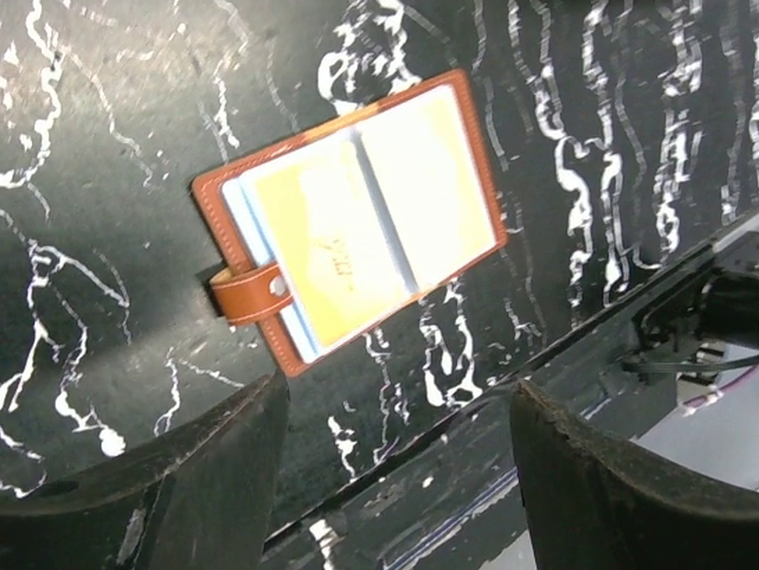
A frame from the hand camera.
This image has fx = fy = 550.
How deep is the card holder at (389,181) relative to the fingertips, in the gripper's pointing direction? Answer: About 146 mm along the axis.
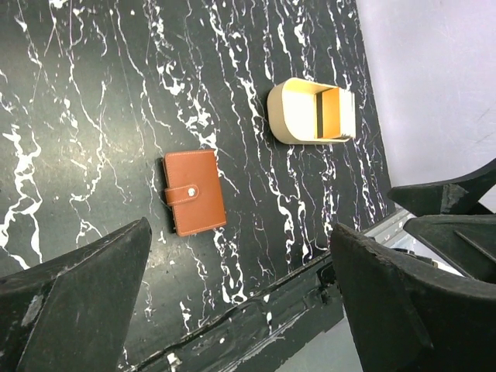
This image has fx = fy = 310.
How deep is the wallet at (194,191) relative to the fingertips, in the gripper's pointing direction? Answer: About 162 mm along the axis.
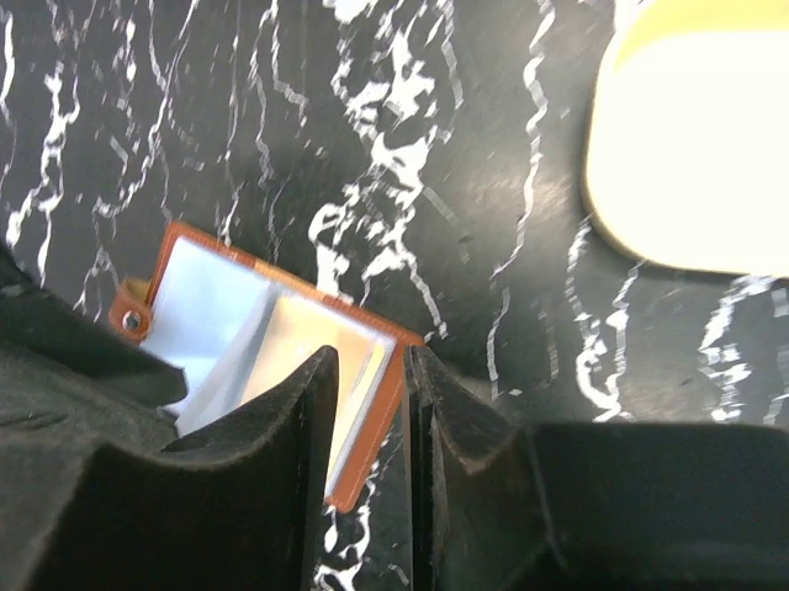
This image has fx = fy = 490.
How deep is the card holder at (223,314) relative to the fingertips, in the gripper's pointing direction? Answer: About 78 mm along the axis.
